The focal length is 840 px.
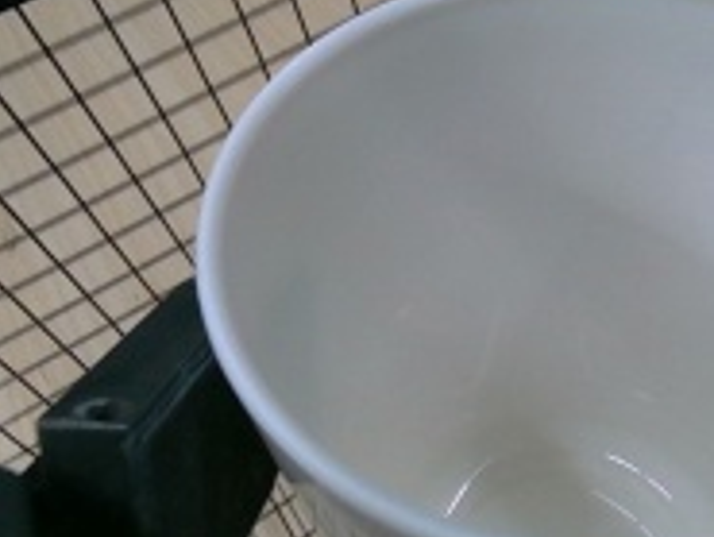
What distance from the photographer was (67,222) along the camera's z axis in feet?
1.185

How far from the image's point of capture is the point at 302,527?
25.2cm

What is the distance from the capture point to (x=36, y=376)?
314 mm

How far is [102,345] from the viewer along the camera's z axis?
317mm

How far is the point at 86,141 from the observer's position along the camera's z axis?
1.291ft

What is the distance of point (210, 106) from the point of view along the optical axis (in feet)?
1.277

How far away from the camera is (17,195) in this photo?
0.378 m

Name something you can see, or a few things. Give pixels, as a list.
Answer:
- cup [623, 307]
